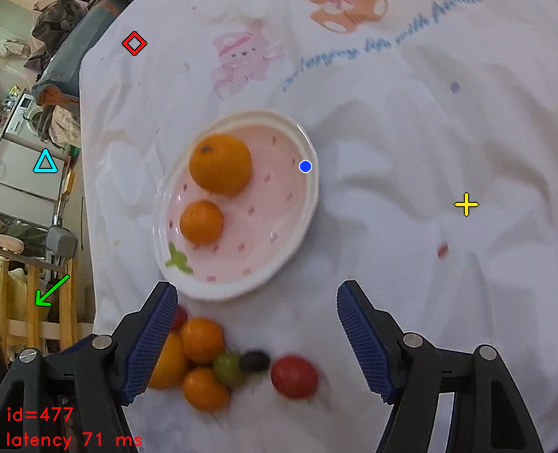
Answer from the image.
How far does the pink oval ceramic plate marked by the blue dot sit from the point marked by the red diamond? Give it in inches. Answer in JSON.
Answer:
{"result_in": 22.6}
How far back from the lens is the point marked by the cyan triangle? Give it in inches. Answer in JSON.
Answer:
{"result_in": 74.7}
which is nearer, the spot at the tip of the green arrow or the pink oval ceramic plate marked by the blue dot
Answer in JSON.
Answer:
{"result": "pink oval ceramic plate marked by the blue dot"}
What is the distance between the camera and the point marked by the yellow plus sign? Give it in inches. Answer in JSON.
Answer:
{"result_in": 6.6}
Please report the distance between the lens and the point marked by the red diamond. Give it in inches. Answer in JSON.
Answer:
{"result_in": 19.1}
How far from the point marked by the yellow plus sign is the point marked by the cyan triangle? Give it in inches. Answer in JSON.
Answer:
{"result_in": 116.9}
